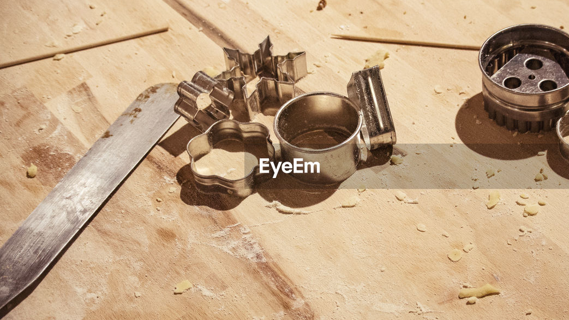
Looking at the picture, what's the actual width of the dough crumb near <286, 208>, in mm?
That'd be about 5 millimetres.
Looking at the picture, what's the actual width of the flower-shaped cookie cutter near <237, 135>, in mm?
That'd be about 49 millimetres.
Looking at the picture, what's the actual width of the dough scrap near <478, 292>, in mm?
That'd be about 6 millimetres.
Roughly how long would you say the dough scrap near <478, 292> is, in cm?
About 2.2 centimetres, I think.
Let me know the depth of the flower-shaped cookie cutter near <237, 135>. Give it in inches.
23.3 inches or so.
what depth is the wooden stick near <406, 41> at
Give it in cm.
That's 64.0 centimetres.
